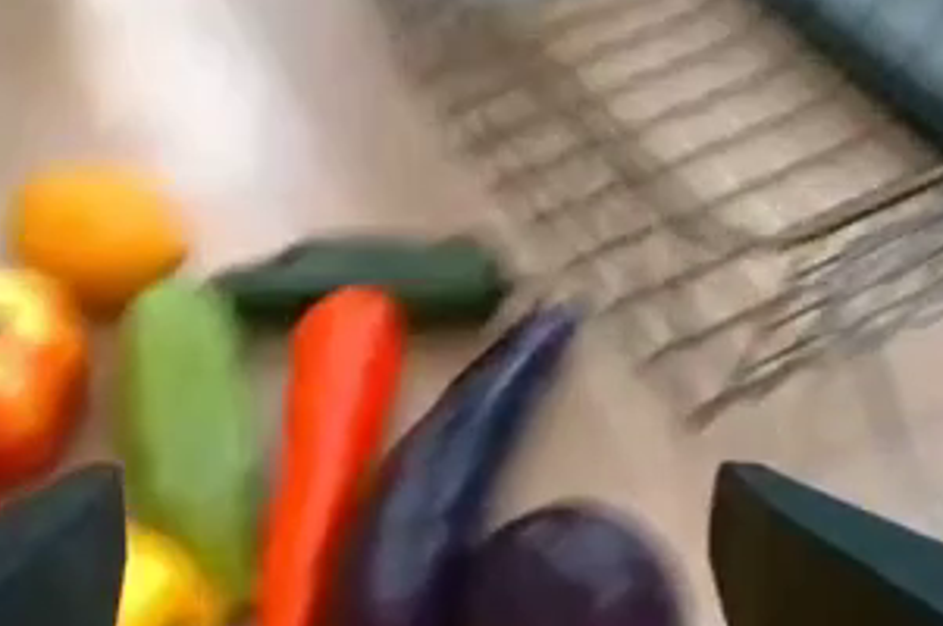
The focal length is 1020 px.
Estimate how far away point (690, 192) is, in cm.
43.7
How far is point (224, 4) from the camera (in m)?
0.626
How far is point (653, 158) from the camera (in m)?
0.453
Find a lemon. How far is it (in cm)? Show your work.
Position in the image: (92, 220)
Opposite edges: (51, 275), (147, 180)
Span in pixels = √((147 - 51)² + (275 - 180)²) = 135 px
Real span ≈ 5.9 cm
Distance from the camera = focal length · real span / span in pixels = 1020 · 5.9 / 135 = 44.6 cm
